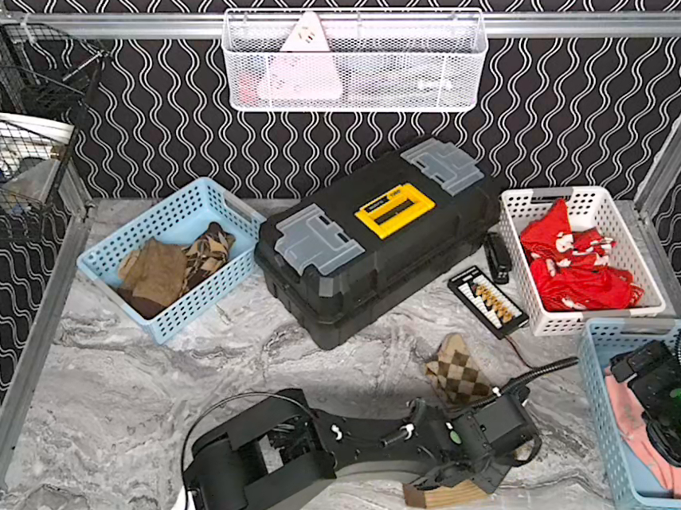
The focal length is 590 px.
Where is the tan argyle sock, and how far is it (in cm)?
(211, 251), 106.0 cm
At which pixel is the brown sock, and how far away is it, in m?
(150, 276), 1.005 m
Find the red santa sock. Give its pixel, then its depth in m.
(551, 252), 1.034 m
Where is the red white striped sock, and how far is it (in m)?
(575, 286), 1.001 m
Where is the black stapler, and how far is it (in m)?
(497, 255), 1.102 m
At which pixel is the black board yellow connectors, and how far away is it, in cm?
(475, 289), 106.4 cm
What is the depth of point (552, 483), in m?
0.88
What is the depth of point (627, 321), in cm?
95.9
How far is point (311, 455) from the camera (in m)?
0.50
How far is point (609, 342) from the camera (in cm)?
97.8
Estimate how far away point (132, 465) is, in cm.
88.8
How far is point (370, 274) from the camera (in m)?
0.91
